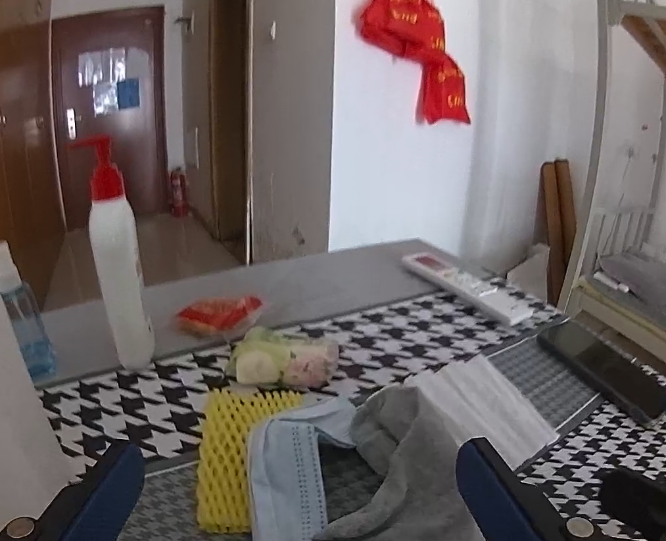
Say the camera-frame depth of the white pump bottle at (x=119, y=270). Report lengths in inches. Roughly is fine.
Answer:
The camera is separated from the white pump bottle at (x=119, y=270) by 11 in.
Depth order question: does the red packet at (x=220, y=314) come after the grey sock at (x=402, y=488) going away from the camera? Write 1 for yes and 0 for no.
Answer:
1
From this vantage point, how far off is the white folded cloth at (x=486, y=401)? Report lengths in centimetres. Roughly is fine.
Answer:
The estimated depth of the white folded cloth at (x=486, y=401) from the camera is 30 cm.
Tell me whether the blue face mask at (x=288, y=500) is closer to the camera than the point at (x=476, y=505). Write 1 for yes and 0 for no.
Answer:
0
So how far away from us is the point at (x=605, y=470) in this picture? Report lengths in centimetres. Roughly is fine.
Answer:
Measured from the camera, the point at (x=605, y=470) is 23 cm away.
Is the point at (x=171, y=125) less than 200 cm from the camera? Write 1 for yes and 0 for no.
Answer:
0
